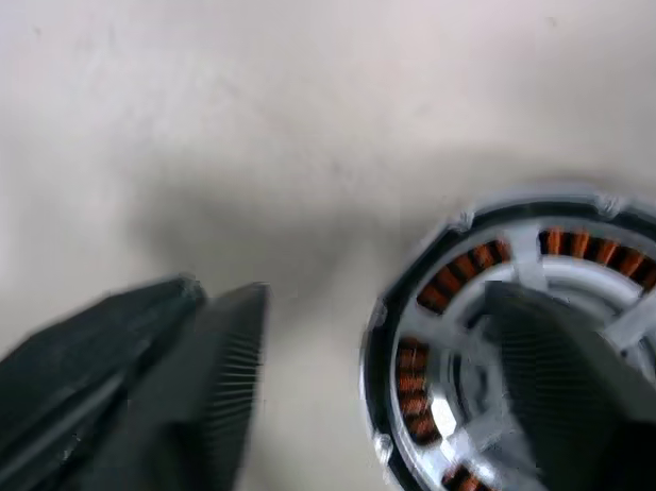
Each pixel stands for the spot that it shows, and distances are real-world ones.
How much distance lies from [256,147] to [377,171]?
0.172 ft

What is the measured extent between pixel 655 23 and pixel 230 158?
0.484 feet

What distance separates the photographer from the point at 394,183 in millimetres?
144

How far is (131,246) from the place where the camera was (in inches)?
7.36

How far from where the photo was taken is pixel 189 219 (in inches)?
6.93

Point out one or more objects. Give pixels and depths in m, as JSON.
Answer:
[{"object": "spoked rotor", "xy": [528, 261], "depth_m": 0.105}]

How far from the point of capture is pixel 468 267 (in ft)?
0.362

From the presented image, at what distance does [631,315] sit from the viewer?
0.096 metres

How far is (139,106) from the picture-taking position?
19.5cm

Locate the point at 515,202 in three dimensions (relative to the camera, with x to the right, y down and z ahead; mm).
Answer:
(49, -11, 109)

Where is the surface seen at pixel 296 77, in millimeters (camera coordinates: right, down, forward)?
(-12, -66, 164)

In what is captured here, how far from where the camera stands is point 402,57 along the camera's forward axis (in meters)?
0.148

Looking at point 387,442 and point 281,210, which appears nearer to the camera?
point 387,442

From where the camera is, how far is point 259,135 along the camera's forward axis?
0.167 meters

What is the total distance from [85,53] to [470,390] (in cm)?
23.6

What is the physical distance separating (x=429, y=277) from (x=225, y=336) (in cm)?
6.1

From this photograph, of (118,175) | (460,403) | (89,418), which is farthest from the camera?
(118,175)
